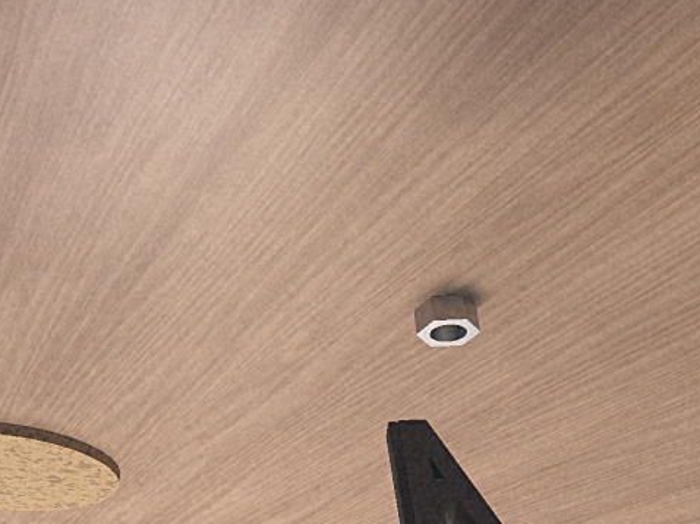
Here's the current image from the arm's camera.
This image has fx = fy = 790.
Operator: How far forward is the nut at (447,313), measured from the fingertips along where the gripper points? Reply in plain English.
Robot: 1.9 inches forward.
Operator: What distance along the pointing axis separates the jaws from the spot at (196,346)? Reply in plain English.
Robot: I'd say 2.4 inches.
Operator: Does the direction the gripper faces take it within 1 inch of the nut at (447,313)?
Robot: No.
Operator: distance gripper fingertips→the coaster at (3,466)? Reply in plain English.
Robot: 6.8 inches in a straight line.
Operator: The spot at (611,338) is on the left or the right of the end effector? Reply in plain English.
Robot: Right, I think.
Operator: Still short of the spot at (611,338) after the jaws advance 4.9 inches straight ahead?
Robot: No.
